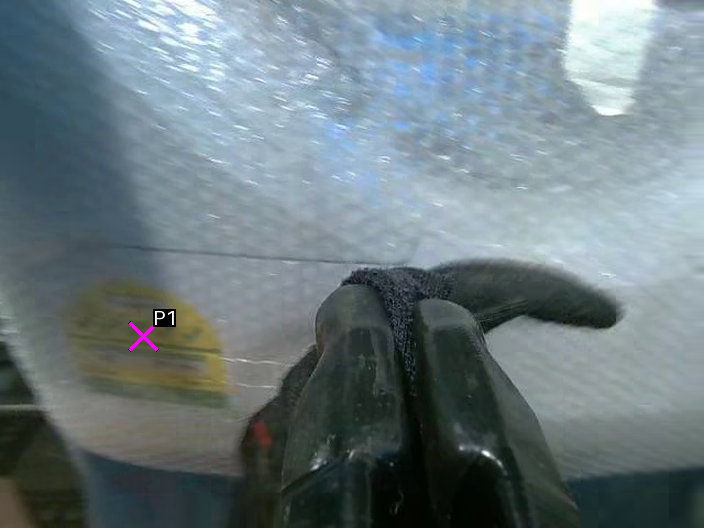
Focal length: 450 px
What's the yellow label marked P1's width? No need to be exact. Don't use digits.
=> Seventy-six millimetres
